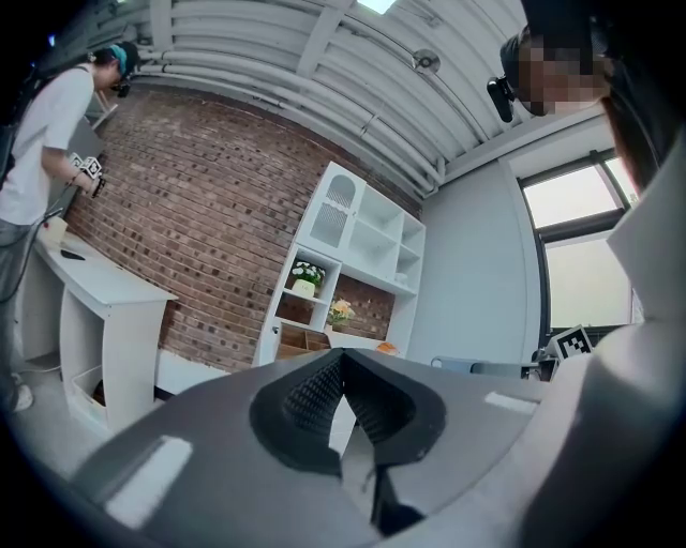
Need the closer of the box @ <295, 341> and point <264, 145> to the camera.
box @ <295, 341>

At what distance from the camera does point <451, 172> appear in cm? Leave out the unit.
152.5

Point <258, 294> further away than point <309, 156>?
no

